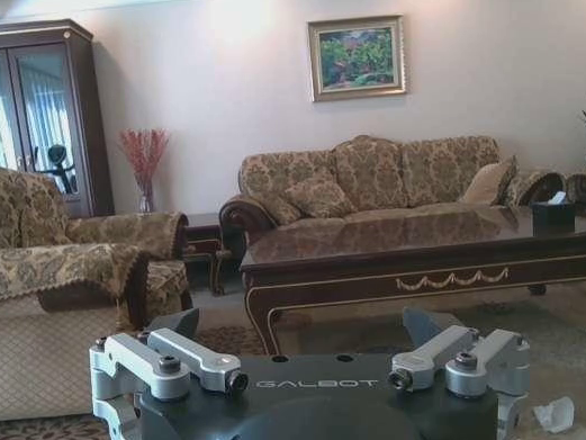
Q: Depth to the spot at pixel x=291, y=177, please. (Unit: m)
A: 3.48 m
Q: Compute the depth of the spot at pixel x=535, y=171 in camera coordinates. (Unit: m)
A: 2.96 m
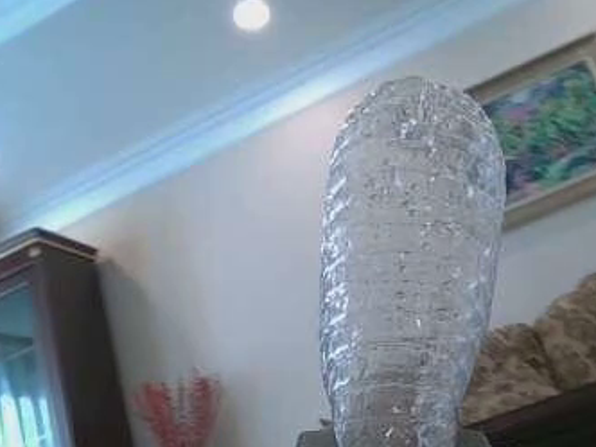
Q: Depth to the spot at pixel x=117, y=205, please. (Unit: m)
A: 3.73 m
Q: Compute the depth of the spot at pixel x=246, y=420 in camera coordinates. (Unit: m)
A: 3.07 m
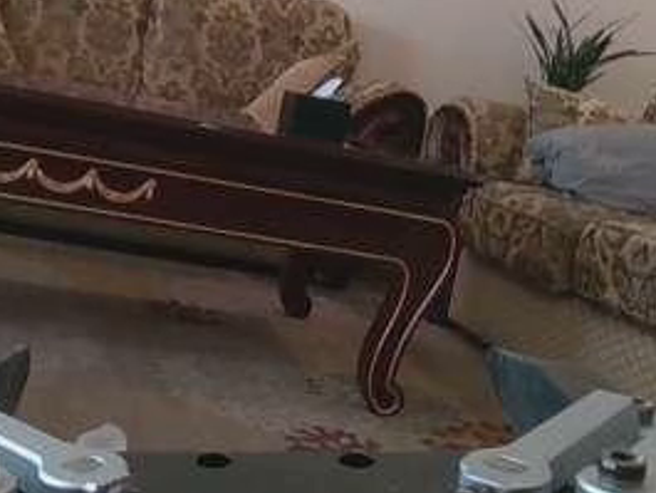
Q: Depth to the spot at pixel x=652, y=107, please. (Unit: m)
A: 3.06 m
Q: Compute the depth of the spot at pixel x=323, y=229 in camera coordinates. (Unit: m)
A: 1.88 m
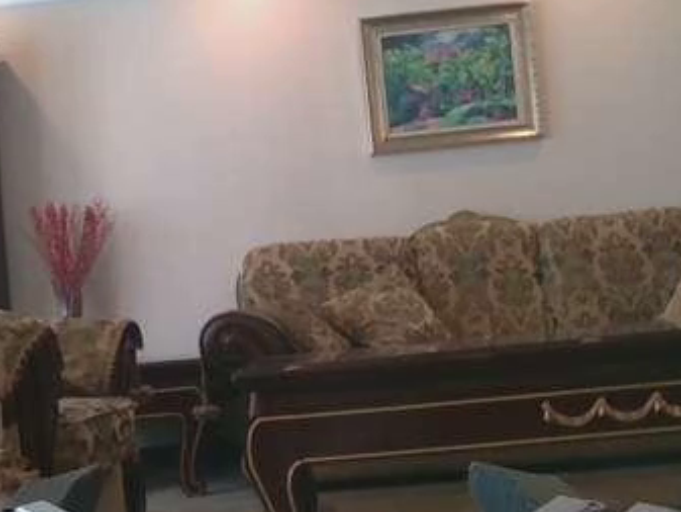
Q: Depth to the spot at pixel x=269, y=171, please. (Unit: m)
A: 3.80 m
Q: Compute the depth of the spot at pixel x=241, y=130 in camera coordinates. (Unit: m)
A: 3.82 m
